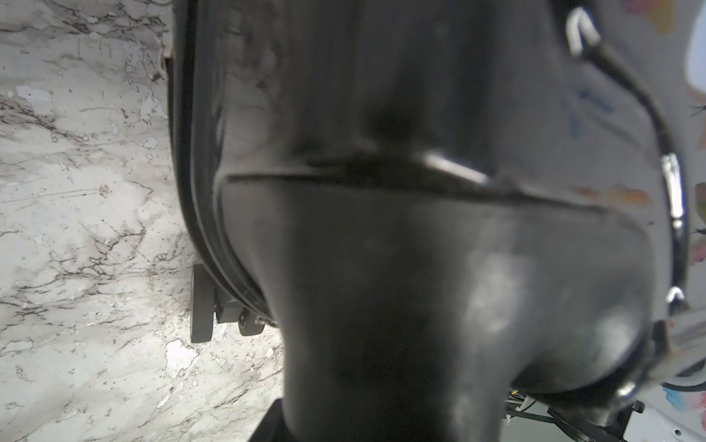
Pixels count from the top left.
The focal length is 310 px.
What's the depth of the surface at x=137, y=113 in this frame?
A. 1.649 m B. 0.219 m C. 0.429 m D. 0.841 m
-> B. 0.219 m
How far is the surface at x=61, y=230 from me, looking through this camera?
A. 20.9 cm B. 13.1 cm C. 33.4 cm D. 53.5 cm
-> A. 20.9 cm
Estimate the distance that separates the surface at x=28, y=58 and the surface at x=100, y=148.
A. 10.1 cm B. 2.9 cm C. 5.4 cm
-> C. 5.4 cm
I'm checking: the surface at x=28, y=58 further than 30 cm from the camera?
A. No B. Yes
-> A. No
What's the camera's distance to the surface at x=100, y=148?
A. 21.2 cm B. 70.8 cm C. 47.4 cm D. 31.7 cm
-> A. 21.2 cm
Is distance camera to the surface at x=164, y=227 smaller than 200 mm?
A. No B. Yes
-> A. No
